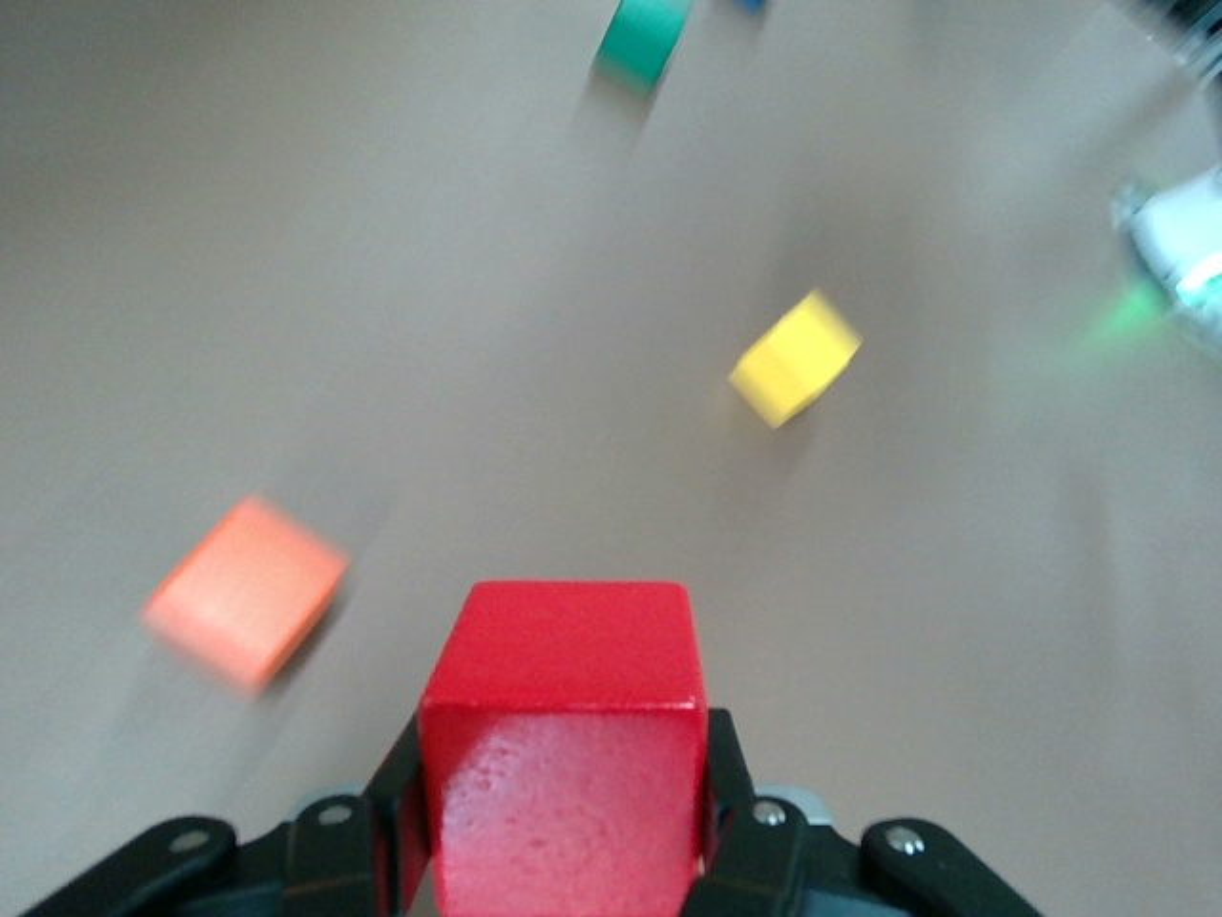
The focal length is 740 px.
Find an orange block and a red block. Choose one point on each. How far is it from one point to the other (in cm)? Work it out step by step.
Orange block: at (249, 593), depth ≈ 29.0 cm
Red block: at (562, 705), depth ≈ 12.5 cm
Gap across the image ≈ 13.6 cm
Depth gap = 29.0 - 12.5 = 16.5 cm
Distance = √(gap across the image² + depth gap²) = √(13.6² + 16.5²) = 21.4 cm
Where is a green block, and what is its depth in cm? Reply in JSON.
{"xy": [646, 37], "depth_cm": 55.5}
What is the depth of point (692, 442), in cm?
46.6
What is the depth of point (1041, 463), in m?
0.610
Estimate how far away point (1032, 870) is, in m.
0.441
